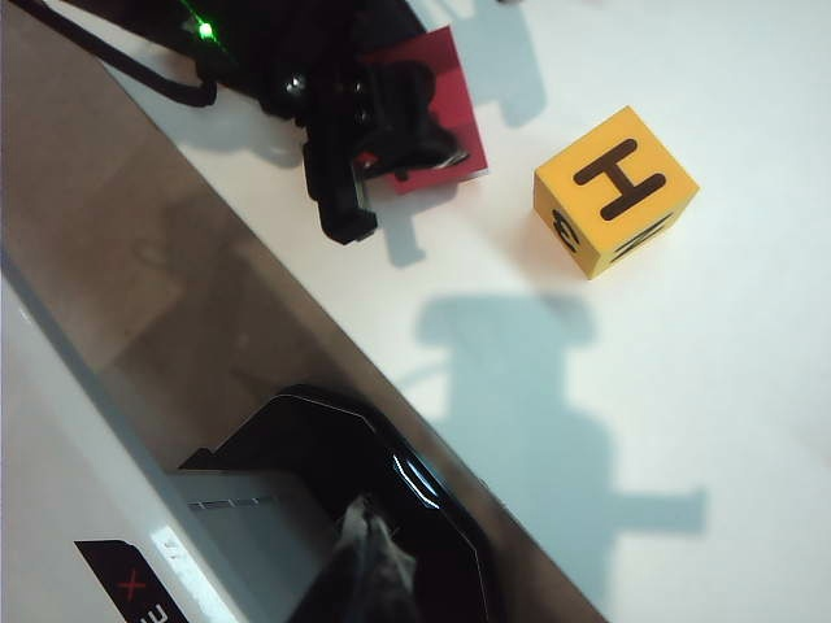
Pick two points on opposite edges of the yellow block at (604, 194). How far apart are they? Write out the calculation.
Actual size ~ 6.3 cm
Opposite edges: (553, 231), (668, 150)
Size in pixels = sqrt((668 - 553)**2 + (231 - 150)**2) = 141 px
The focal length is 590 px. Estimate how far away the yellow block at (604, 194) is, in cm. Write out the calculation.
Distance from the camera = focal length * actual size / size in pixels = 590 * 6.3 / 141 = 26.4 cm
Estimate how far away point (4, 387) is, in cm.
35.9
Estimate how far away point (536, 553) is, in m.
0.992
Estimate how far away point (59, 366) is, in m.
0.353
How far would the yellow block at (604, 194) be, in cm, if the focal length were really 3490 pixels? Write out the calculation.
Distance from the camera = focal length * actual size / size in pixels = 3490 * 6.3 / 141 = 155.9 cm
